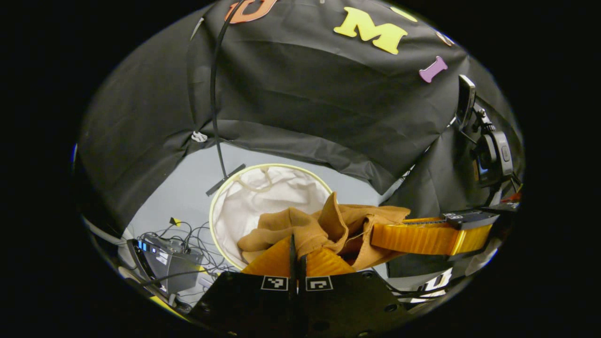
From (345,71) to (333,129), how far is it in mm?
407

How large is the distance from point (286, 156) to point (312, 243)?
102.6cm

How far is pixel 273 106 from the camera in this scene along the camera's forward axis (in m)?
0.758

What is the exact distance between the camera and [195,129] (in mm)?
811

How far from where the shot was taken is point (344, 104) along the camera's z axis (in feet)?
2.298

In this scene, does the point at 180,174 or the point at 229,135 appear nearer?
the point at 180,174

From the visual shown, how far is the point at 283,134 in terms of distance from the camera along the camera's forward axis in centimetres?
97.4

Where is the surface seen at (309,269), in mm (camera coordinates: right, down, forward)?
(3, 72, 80)

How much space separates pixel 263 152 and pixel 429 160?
1.149 meters

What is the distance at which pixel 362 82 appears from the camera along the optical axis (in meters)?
0.570

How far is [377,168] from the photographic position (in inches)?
42.13

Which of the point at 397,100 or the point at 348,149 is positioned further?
the point at 348,149

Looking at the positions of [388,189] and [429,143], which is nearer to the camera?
[429,143]

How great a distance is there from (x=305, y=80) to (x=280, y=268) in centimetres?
77.4

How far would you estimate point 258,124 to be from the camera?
915 mm

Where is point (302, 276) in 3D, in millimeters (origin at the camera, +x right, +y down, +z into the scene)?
(-1, 70, 69)

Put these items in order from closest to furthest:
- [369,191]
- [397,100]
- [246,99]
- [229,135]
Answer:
[397,100] < [246,99] < [229,135] < [369,191]

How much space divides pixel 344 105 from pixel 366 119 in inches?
6.26

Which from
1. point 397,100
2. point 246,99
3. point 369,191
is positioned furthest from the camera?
point 369,191

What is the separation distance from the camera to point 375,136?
0.843 meters

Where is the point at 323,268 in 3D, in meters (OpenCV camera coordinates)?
(0.013, 0.072, 0.080)

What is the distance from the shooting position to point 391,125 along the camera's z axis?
744mm

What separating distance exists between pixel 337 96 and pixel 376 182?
2.744ft
